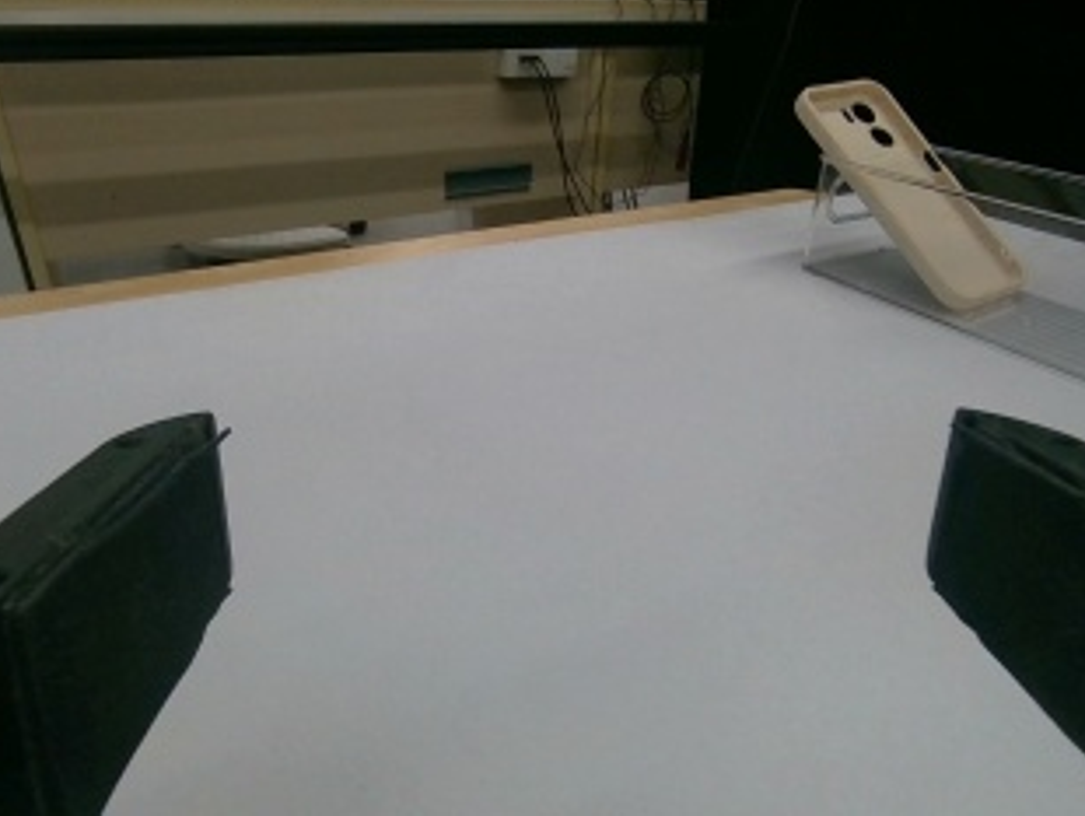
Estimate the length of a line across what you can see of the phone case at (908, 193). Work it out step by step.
Real size ≈ 17.1 cm
Edge pixels: (824, 84), (993, 303)
Size in the image = √((993 - 824)² + (303 - 84)²) = 277 px
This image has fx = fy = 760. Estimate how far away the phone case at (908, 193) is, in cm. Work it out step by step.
Distance from the camera = focal length × real size / size in the image = 760 × 17.1 / 277 = 46.9 cm
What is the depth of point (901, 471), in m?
0.295
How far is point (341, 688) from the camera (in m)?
0.201
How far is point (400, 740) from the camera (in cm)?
18.7
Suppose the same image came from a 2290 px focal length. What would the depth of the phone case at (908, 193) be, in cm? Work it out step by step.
Distance from the camera = focal length × real size / size in the image = 2290 × 17.1 / 277 = 141.4 cm
